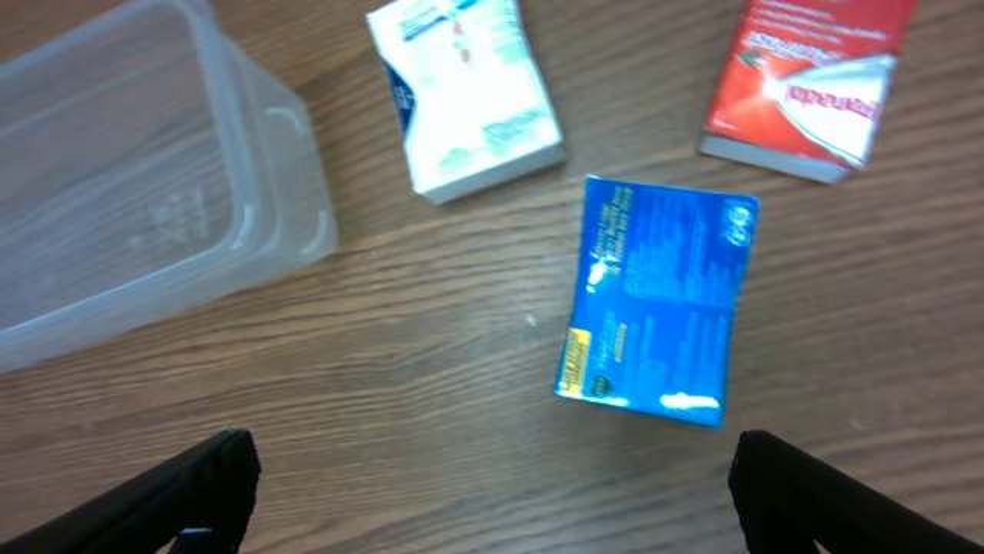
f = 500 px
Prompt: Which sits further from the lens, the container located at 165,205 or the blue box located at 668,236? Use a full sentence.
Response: Between the container located at 165,205 and the blue box located at 668,236, the one that lies farther from the camera is the container.

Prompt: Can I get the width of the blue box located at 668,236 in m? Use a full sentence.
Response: The width across the blue box located at 668,236 works out to 0.073 m.

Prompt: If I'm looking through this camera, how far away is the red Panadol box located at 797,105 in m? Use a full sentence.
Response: The estimated depth of the red Panadol box located at 797,105 from the camera is 0.231 m.

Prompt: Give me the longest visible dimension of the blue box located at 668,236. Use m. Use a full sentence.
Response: Tip to tip, the blue box located at 668,236 measures about 0.109 m.

